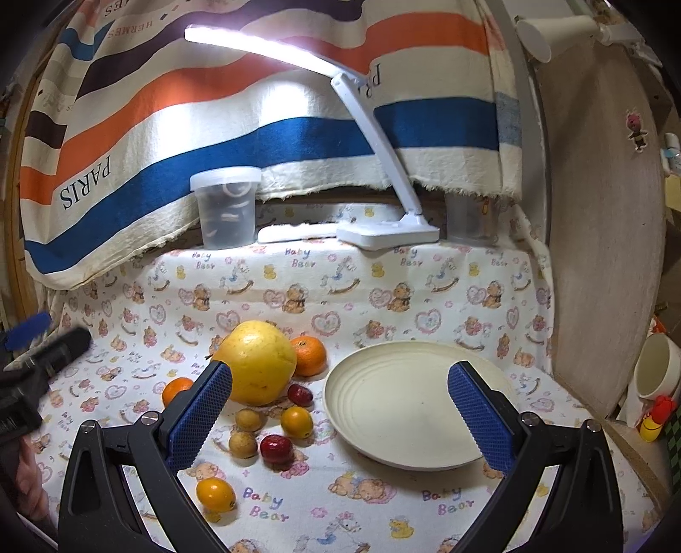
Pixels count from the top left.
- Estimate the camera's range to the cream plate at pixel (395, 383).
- 0.274 m, roughly.
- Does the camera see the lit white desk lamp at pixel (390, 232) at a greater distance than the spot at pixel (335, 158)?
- no
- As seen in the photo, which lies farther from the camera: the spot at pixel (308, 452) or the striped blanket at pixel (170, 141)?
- The striped blanket at pixel (170, 141) is the farther one.
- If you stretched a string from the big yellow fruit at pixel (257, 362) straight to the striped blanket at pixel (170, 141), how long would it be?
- Just about 0.315 m.
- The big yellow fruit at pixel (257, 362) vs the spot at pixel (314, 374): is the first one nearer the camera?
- yes
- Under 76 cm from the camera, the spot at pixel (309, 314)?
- yes
